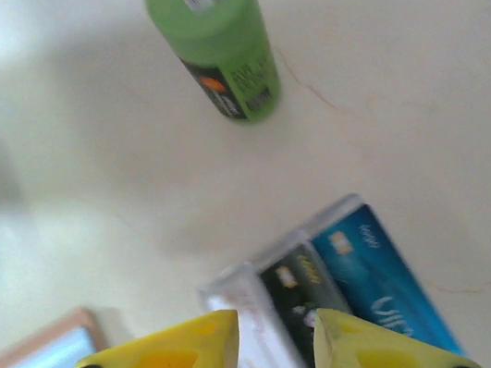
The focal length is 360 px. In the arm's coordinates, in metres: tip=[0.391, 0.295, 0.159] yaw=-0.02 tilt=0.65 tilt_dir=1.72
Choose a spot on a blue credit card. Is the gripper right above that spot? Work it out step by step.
Blue credit card: at (381, 290)
Going straight down, the gripper lands at: (299, 295)
Offset right in the picture ≈ 0.040 m
Offset up in the picture ≈ 0.005 m
Picture right, in the arm's axes = (cos(yaw), sin(yaw)) = (cos(-0.02), sin(-0.02)) = (1.000, -0.020)
Picture up, in the arm's axes = (-sin(yaw), cos(yaw)) = (0.020, 1.000)
Move = offset right * picture right + offset up * picture up = 0.040 * (1.000, -0.020) + 0.005 * (0.020, 1.000) = (0.040, 0.004) m
Goal = tip + move = (0.391, 0.295) + (0.040, 0.004) = (0.431, 0.299) m
Length of the move = sqrt(0.040^2 + 0.004^2) = 0.040 m
Lined up (within 0.02 m)? 0.040 >= 0.02, so no
